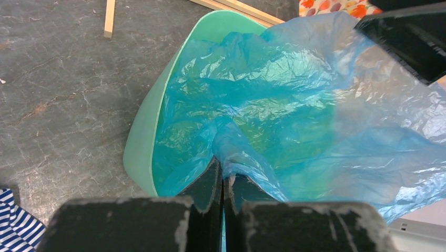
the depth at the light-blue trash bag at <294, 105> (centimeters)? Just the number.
23.6

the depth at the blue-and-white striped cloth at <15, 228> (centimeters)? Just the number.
30.5

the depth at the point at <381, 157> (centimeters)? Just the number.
22.5

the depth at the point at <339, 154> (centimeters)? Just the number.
22.9

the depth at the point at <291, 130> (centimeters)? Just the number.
23.3

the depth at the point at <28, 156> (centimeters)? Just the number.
32.6

